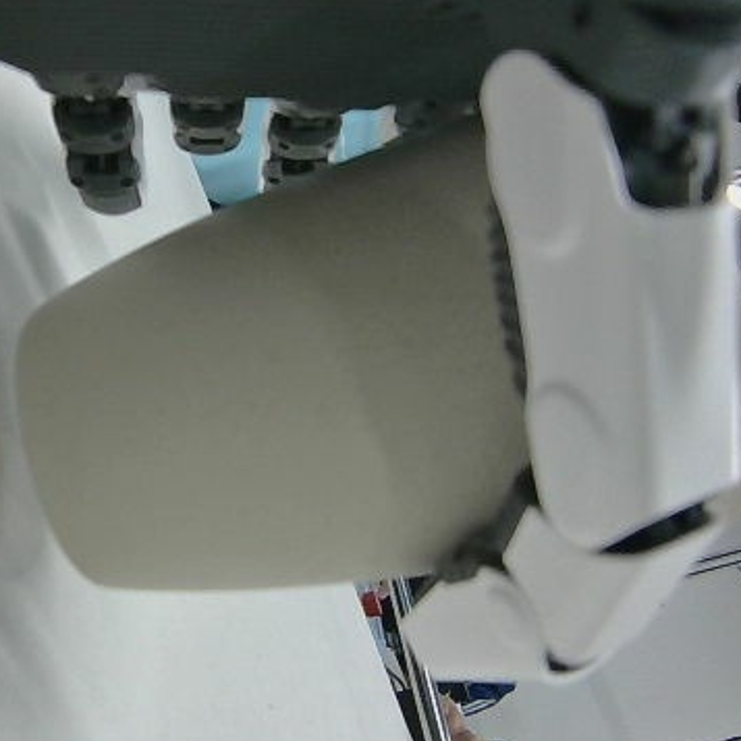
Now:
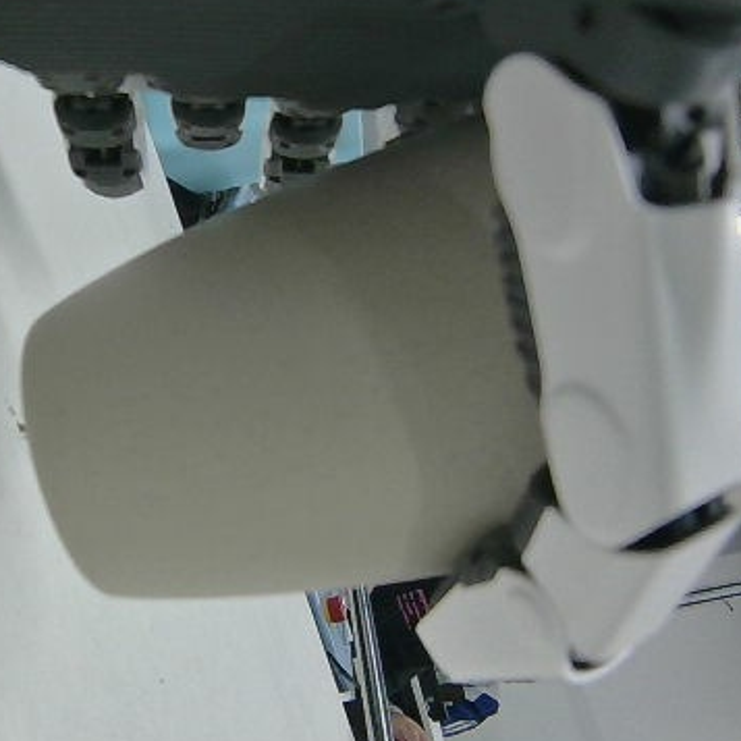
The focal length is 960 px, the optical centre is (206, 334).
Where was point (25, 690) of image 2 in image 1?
[172, 725]
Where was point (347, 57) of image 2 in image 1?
on the gripper
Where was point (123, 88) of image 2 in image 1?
on the gripper
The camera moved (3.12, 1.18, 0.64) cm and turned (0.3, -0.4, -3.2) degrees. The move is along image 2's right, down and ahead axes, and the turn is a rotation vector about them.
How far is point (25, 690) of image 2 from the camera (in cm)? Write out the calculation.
Same point in image 1: (172, 725)
Lens distortion: small
Without the rotation = (172, 725) rotated by (-0.3, 0.4, 3.2) degrees = (157, 728)
Disparity in x = 157 − 25 = 132 px
Pixels from centre = 157 − 206 = -49 px
Depth = (focal length × move right − pixels from centre × move ahead) / disparity = (960 × 3.12 − (-49) × 0.64) / 132 = (2995.2 − (-31.36)) / 132 = 3026.56 / 132 = 22.9 cm
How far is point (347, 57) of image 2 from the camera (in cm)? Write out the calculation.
Same point in image 1: it moves with the camera, so can't triangulate
Estimated depth ≈ 8.9 cm
